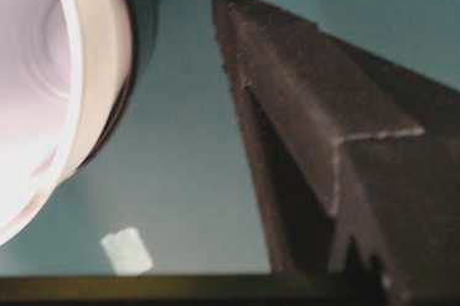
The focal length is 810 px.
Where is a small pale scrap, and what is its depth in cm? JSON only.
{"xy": [124, 247], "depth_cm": 25.2}
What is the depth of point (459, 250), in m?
0.069
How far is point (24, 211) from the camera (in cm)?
14.8
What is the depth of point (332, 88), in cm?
9.8
